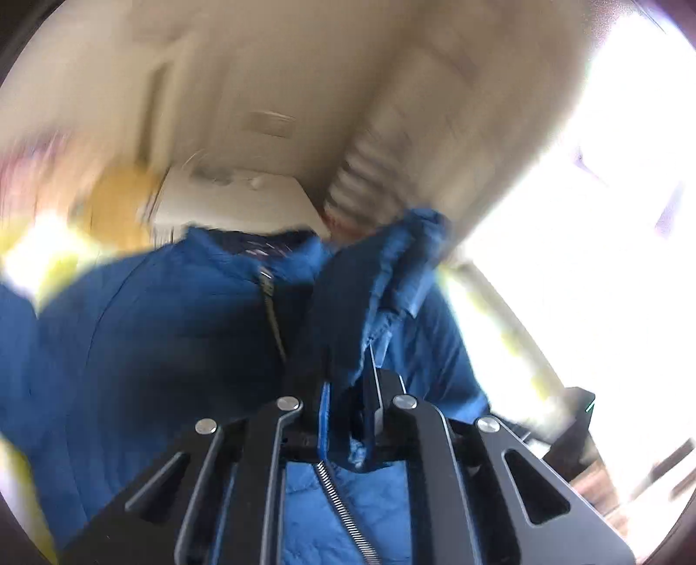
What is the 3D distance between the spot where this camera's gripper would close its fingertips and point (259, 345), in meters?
0.145

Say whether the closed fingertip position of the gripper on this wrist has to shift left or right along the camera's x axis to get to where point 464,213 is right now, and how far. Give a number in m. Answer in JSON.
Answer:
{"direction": "right", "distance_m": 0.259}

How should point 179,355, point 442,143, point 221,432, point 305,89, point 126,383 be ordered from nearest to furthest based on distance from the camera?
point 221,432, point 126,383, point 179,355, point 442,143, point 305,89

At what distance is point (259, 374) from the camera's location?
0.225 m

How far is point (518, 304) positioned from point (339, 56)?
1003mm

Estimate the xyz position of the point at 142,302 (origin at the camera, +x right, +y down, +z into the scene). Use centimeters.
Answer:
(-20.0, 1.6, 20.6)

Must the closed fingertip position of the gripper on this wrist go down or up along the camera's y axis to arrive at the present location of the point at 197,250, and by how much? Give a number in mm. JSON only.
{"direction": "up", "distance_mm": 76}

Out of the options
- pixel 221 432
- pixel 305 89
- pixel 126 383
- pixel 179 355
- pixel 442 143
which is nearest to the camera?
pixel 221 432

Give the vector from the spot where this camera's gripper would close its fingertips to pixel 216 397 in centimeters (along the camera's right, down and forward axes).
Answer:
(-10.8, 5.7, 6.0)

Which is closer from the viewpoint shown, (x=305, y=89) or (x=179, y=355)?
(x=179, y=355)

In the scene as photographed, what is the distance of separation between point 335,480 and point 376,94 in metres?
1.180

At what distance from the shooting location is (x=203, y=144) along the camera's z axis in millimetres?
769

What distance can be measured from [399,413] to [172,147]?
1041 mm

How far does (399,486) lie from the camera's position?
0.185m

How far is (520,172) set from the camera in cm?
44.3

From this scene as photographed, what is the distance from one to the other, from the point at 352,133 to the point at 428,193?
0.527 m

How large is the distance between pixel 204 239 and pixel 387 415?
0.990 ft

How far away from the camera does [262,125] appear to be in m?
0.827

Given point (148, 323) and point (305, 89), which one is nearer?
point (148, 323)

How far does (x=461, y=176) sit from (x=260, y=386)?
2.155ft

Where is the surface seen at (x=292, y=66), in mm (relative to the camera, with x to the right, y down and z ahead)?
(-192, -768, 695)

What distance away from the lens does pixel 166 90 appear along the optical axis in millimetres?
536

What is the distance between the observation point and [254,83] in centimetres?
69.2

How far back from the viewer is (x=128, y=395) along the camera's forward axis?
149mm

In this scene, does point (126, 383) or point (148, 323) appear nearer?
point (126, 383)

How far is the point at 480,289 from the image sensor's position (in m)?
0.609

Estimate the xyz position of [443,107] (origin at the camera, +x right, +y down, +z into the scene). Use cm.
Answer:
(30.3, -56.8, 67.7)
